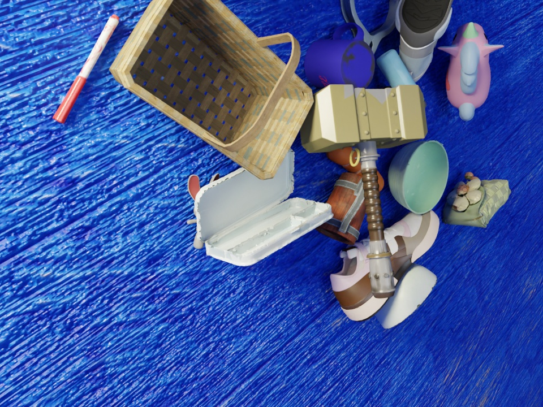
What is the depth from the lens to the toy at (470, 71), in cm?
106.0
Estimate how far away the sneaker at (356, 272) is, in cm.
103.2
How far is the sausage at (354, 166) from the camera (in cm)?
95.6
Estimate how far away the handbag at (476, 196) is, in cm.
124.5
